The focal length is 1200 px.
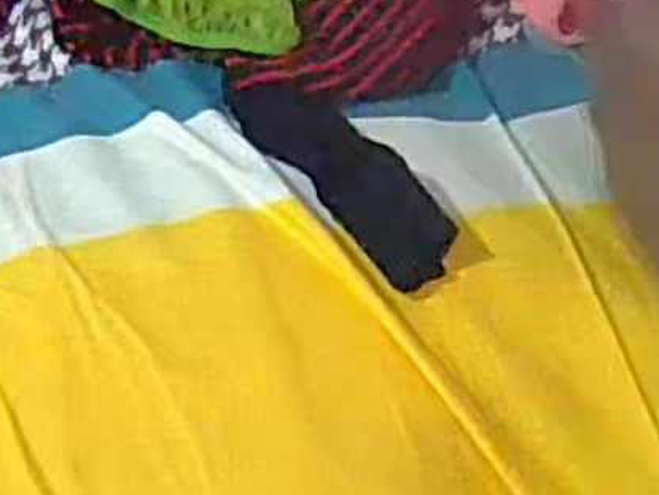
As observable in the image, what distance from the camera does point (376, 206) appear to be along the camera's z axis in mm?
648

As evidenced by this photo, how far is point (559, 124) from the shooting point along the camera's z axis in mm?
720

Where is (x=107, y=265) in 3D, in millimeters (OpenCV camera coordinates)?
(-115, 9, 621)

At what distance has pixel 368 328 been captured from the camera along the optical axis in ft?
1.989

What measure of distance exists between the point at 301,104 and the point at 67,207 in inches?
5.70

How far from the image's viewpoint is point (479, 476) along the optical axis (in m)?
0.574

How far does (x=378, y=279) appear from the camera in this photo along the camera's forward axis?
0.626 metres

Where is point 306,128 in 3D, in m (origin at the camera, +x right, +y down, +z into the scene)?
(-0.013, -0.068, 0.672)

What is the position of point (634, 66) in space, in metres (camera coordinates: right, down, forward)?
(0.150, -0.089, 0.583)

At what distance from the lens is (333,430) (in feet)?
1.874

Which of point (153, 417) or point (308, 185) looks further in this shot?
point (308, 185)

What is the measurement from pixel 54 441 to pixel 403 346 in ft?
0.572

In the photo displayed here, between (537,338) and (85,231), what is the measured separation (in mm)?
242

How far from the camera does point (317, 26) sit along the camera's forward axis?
2.331ft

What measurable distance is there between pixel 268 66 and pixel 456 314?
0.187m

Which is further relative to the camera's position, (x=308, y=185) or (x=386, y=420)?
(x=308, y=185)

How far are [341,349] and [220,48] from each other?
0.654ft

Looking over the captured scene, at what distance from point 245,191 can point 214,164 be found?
27 millimetres

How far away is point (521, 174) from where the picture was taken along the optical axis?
0.690m

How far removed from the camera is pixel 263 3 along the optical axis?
68.9 centimetres
